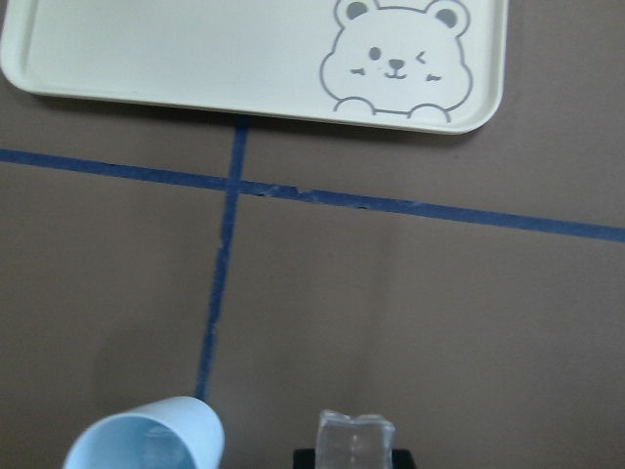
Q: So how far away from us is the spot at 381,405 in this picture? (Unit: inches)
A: Estimated at 12.4 inches.
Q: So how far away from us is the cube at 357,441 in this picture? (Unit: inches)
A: Estimated at 6.0 inches.
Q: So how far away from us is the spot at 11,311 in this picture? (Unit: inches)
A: Estimated at 13.2 inches.
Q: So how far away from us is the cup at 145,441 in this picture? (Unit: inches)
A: Estimated at 11.9 inches.
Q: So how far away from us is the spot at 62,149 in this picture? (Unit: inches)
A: Estimated at 13.7 inches.
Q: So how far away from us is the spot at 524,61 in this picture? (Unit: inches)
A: Estimated at 13.3 inches.
